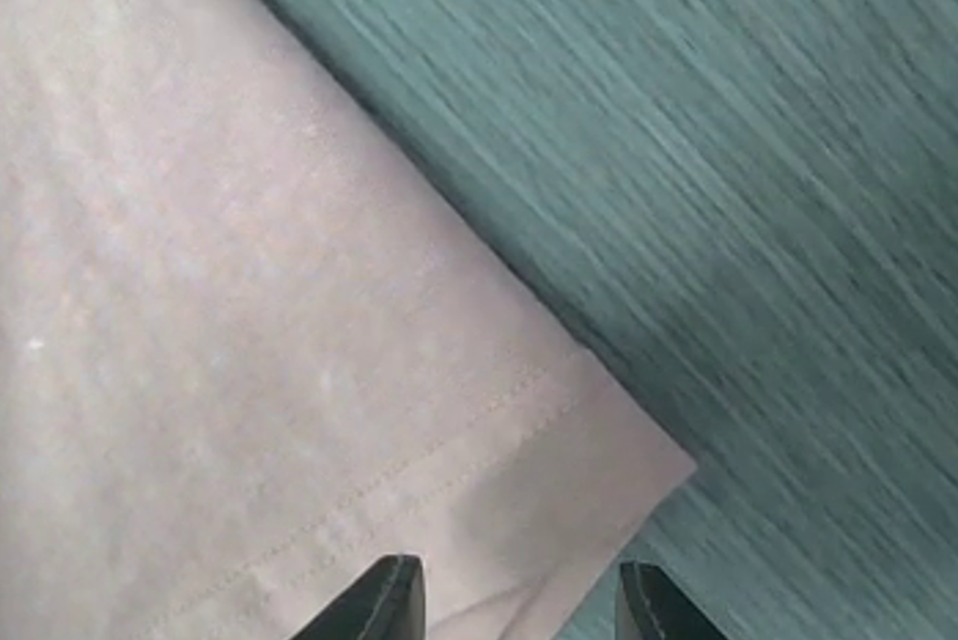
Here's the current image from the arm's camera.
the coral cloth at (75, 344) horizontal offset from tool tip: 0.071 metres to the left.
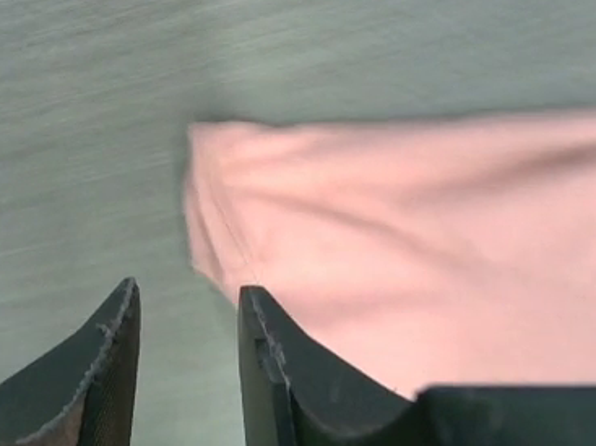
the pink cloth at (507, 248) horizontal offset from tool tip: 0.148 metres to the right.
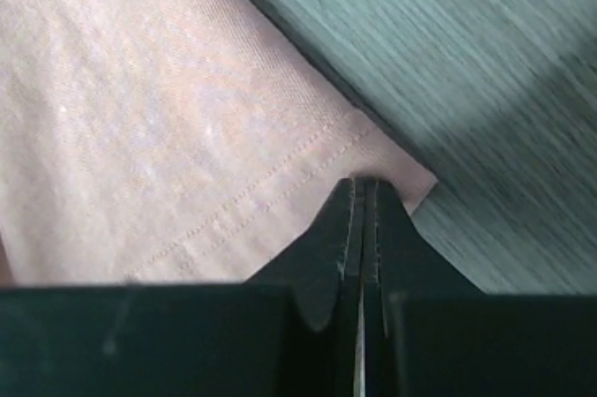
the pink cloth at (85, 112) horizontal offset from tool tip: 0.079 metres to the left.
